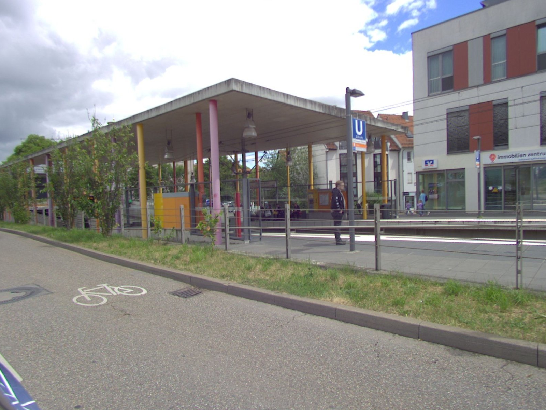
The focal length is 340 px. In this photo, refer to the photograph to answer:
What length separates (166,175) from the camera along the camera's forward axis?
5433 centimetres

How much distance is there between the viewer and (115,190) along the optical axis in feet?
36.9

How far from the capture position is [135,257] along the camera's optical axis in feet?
26.9

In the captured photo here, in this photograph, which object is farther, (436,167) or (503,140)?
(436,167)

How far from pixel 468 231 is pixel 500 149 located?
26.2 ft

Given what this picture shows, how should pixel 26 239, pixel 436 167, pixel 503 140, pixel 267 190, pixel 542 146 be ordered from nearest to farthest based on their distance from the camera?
pixel 26 239 → pixel 542 146 → pixel 503 140 → pixel 436 167 → pixel 267 190

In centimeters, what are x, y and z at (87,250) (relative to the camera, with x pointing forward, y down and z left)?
(942, 123, 514)

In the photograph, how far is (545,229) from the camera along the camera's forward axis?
13.8m

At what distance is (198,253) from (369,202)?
36.2 meters

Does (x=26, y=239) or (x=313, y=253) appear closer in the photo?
(x=313, y=253)

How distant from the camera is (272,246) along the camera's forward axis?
10.7m

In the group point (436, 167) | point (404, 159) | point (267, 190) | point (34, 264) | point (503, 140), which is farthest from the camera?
point (404, 159)

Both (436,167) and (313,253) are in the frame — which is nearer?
(313,253)

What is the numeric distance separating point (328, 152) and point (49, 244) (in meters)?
33.0

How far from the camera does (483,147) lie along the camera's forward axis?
70.0 ft

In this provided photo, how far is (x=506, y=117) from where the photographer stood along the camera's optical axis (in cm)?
2061

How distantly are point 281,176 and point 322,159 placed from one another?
5.53m

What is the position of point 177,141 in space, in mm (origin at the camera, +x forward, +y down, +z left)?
(21628, -3898, 6087)

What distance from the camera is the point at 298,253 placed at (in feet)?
29.7

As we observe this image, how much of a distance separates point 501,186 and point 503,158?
5.30ft

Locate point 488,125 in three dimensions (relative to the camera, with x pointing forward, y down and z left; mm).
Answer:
(21055, -4766, -13274)

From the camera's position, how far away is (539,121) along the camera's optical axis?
19331 millimetres

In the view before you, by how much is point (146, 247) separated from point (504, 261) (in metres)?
8.60
